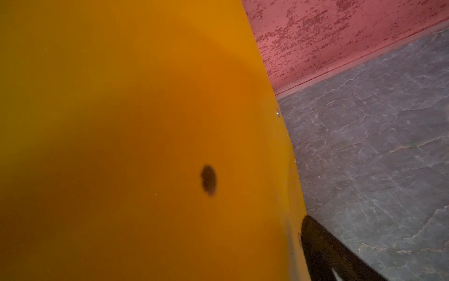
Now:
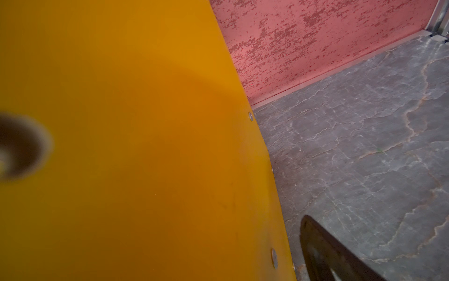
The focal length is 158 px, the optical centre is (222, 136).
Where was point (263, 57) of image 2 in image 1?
[289, 47]
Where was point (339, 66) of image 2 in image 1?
[374, 52]
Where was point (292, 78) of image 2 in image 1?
[319, 67]
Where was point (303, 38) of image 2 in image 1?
[334, 24]
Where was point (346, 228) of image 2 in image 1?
[369, 220]
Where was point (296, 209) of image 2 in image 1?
[318, 199]
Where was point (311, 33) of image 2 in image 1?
[343, 18]
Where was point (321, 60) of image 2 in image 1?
[353, 46]
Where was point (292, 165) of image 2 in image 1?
[316, 157]
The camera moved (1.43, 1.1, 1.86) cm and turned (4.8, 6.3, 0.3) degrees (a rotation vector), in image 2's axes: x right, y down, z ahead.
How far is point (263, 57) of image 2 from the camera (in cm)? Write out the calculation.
Same point in image 1: (289, 47)
Lens distortion: small, but non-square pixels can throw off triangulation
Estimated depth ≈ 34.0 cm
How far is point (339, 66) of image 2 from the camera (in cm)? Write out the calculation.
Same point in image 1: (374, 52)
Lens distortion: small, but non-square pixels can throw off triangulation
Estimated depth ≈ 35.3 cm
